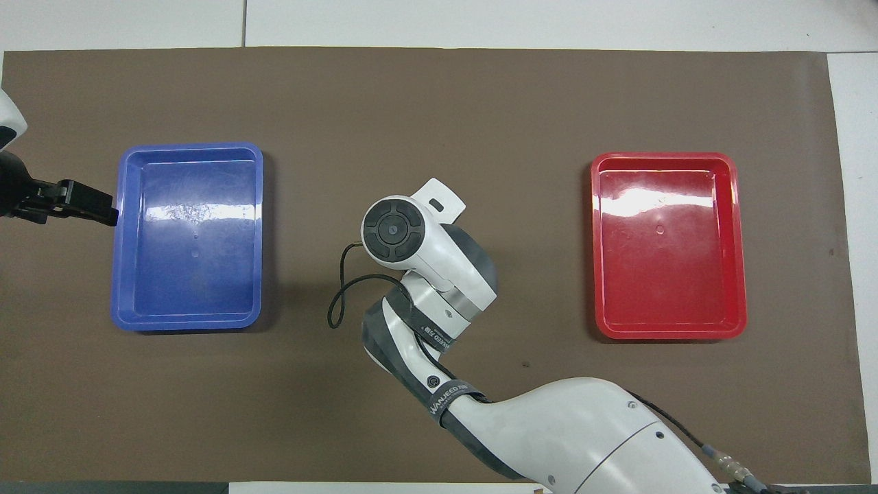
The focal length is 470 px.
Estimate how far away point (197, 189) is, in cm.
87.3
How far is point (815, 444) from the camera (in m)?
0.814
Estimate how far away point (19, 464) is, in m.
0.812
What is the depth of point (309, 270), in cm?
85.1
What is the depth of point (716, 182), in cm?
86.5
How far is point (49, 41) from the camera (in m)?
0.916
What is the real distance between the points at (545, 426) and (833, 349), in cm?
75.4
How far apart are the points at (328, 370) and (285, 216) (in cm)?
29.2
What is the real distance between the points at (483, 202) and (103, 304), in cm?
71.4
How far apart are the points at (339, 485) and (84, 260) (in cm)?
61.2
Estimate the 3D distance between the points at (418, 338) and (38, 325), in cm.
77.0
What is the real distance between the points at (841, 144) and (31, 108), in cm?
152.7
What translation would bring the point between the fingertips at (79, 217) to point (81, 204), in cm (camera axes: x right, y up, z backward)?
6.6, 0.8, 8.5
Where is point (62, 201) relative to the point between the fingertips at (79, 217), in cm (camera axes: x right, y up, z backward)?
6.0, 1.0, 10.2
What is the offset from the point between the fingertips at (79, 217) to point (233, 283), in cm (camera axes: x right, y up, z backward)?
7.4, -10.2, -26.5
